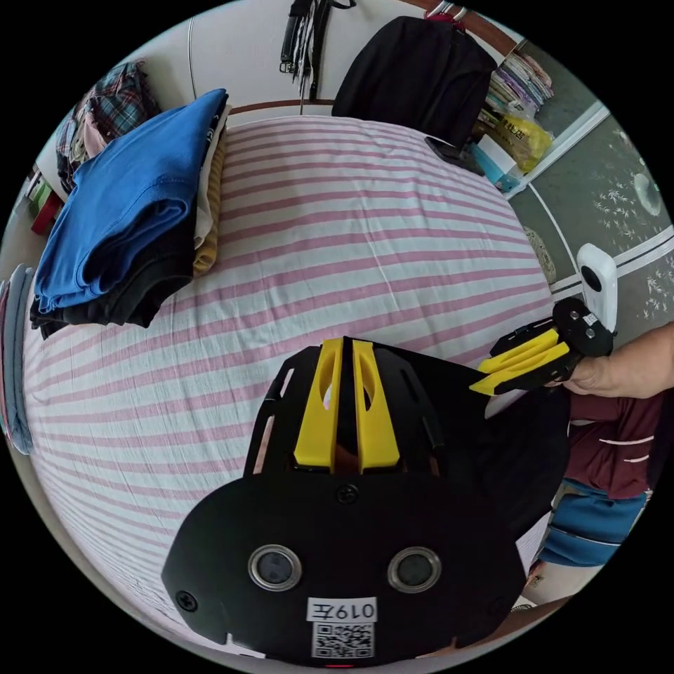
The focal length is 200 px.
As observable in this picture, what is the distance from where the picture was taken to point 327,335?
23.0 centimetres

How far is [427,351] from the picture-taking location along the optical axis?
0.829 feet

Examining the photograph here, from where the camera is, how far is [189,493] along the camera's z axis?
0.555ft

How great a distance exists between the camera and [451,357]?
260mm
